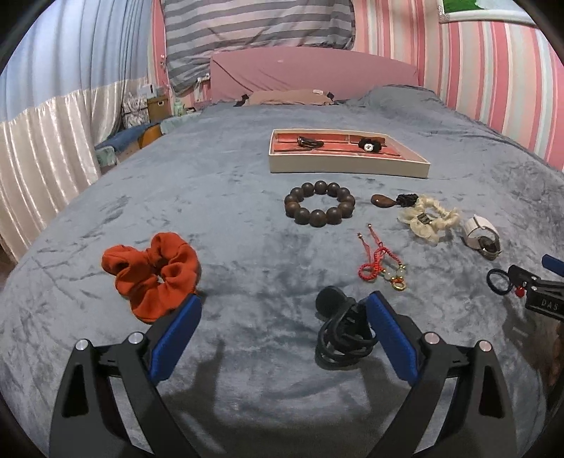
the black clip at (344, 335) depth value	11.3 centimeters
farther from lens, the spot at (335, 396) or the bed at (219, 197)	the bed at (219, 197)
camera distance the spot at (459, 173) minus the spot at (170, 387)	30.6 centimeters
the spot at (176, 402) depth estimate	9.8 centimeters
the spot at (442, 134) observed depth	67.7 centimeters
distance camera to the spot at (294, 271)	19.7 centimeters
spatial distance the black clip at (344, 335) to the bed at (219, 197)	26.1 centimeters
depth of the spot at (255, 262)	20.7 centimeters
